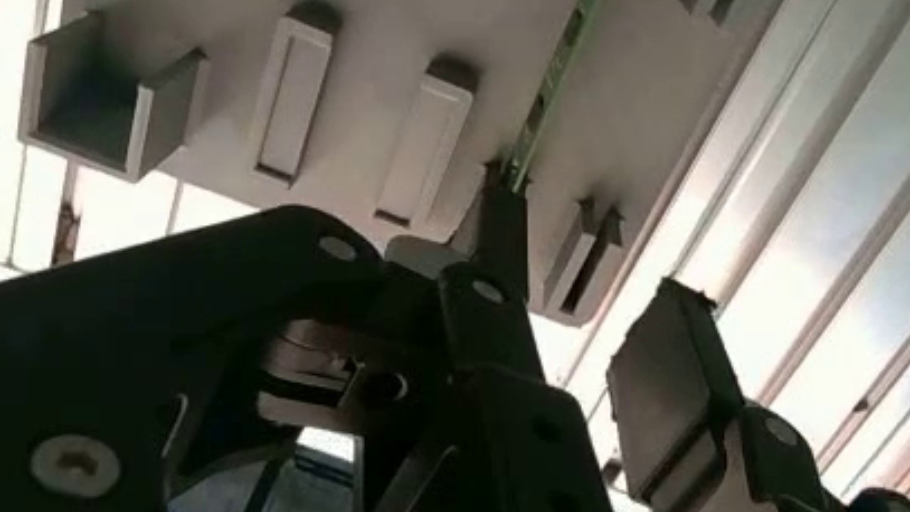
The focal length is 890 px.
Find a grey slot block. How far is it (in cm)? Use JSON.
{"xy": [88, 110], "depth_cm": 28.5}
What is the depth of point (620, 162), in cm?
30.6
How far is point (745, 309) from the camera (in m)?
0.342
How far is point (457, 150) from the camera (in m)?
0.304
